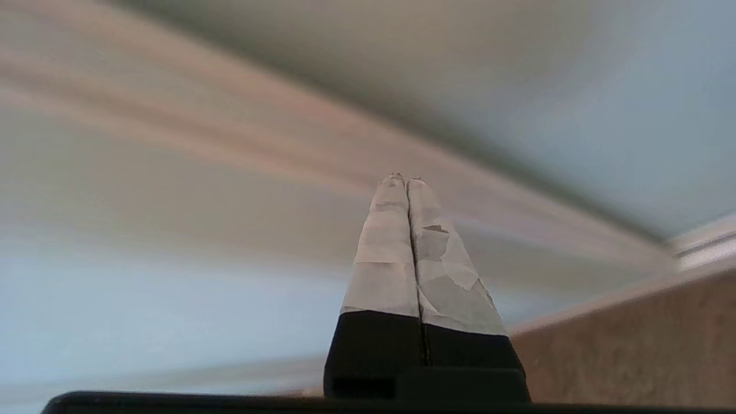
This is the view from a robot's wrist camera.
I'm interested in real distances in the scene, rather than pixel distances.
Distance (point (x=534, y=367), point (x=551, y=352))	4.5cm
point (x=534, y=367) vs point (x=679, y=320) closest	point (x=679, y=320)
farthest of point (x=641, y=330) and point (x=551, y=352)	point (x=551, y=352)
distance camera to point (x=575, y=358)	64.0cm
